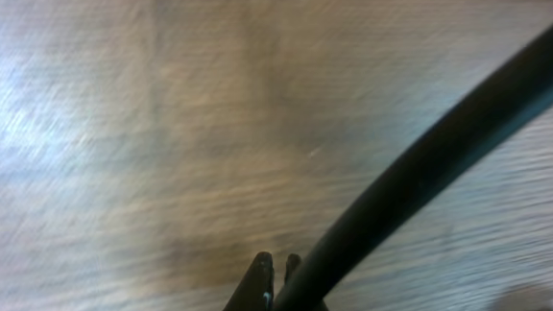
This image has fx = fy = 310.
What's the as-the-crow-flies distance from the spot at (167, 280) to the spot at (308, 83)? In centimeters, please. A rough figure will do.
8 cm
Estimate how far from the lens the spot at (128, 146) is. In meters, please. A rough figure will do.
0.10 m
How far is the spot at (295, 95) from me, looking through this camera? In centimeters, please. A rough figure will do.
10 cm
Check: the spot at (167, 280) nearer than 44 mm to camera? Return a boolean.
False
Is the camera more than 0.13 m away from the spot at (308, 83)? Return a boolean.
False
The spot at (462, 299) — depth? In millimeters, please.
128 mm
